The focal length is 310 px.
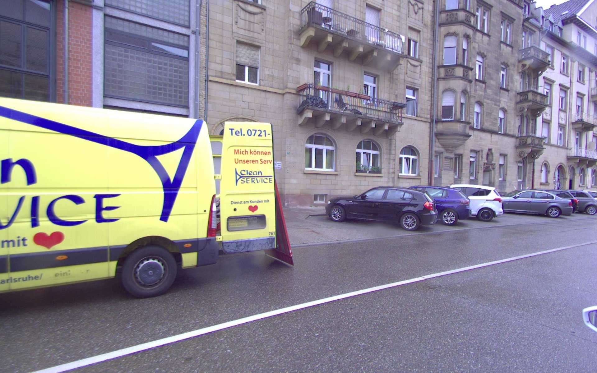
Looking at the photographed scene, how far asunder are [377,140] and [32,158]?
16.5m

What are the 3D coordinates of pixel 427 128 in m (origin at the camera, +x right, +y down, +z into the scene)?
(8.65, -3.95, 20.85)

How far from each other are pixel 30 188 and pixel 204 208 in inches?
76.6

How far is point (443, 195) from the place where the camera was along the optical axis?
12217mm

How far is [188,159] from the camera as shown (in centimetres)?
438

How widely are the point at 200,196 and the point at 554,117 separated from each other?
38798 millimetres

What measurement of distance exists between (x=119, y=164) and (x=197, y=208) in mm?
1124

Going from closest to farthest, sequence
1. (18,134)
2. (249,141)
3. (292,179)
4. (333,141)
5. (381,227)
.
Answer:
(18,134) < (249,141) < (381,227) < (292,179) < (333,141)

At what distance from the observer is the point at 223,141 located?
468cm

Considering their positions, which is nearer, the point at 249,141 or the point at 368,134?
the point at 249,141

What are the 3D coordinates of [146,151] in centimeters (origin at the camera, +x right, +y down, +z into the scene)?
(-207, -48, 411)

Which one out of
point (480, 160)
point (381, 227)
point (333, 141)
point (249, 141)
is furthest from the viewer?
point (480, 160)

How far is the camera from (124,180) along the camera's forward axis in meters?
3.96

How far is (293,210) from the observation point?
13.2 metres

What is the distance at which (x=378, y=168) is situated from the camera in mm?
18126

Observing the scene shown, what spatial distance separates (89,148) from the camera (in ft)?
12.5

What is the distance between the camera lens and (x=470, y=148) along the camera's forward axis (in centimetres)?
2375

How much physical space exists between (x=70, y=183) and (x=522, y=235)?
11.7 meters

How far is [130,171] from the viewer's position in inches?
157

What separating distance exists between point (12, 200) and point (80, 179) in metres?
0.64

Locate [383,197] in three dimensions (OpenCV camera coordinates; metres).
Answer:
(2.99, 0.31, 11.02)

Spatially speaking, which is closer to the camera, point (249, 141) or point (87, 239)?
point (87, 239)

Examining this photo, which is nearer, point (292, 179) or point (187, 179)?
point (187, 179)
